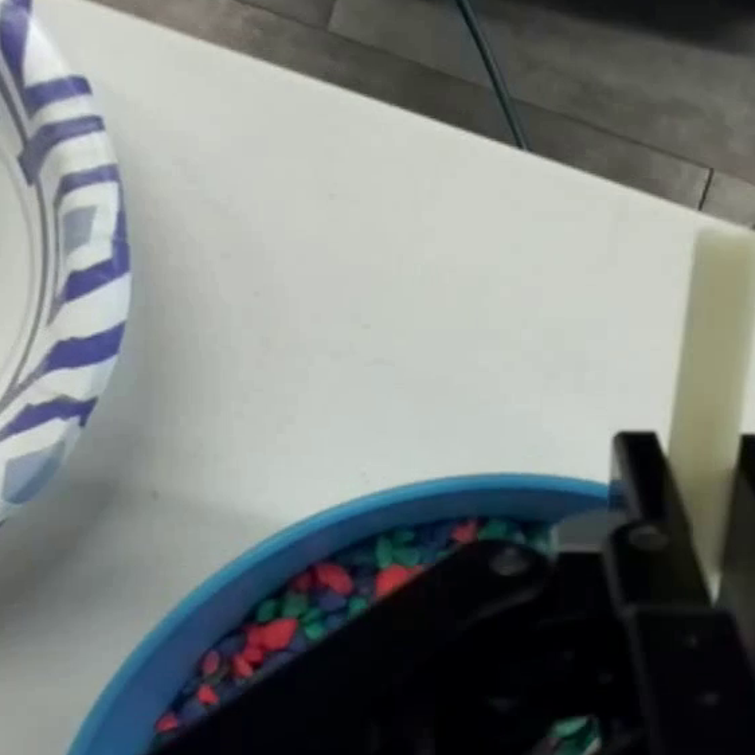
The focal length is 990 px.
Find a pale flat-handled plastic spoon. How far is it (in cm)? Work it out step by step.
Location: (723, 296)
Endpoints: (671, 399), (745, 409)
Size in the image = sqrt((745 - 671)^2 + (409 - 399)^2) = 75 px
Actual size ≈ 1.1 cm
Depth = focal length * actual size / size in the image = 990 * 1.1 / 75 = 14.5 cm
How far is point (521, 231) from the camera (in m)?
0.25
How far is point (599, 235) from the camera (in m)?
0.25
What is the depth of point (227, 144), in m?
0.24
